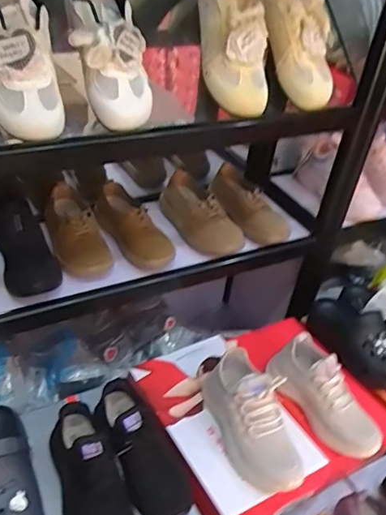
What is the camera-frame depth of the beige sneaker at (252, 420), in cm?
77.2
